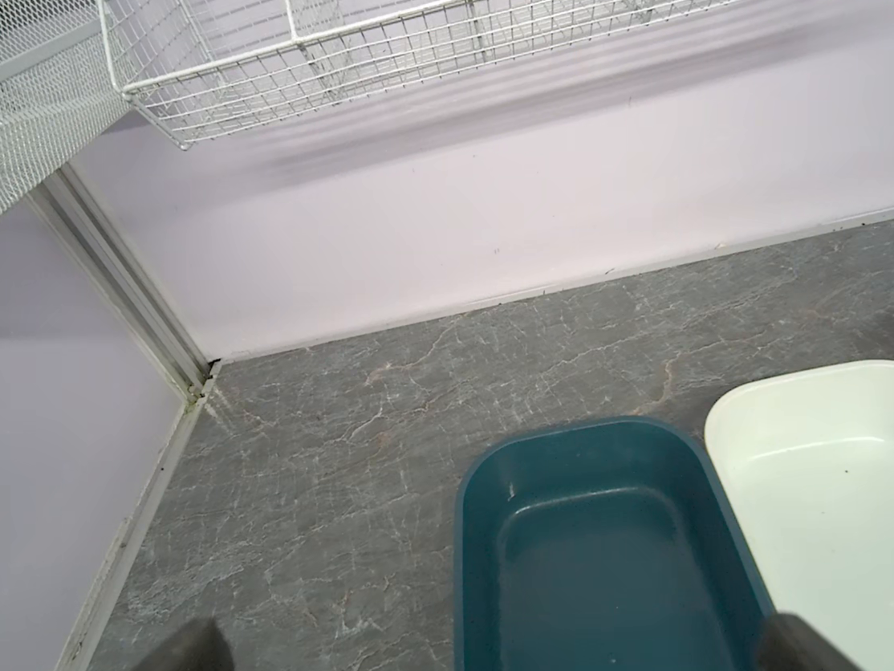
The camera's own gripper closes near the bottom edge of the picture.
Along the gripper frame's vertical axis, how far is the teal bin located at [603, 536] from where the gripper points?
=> 7.9 inches down
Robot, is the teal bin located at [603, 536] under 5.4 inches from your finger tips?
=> no
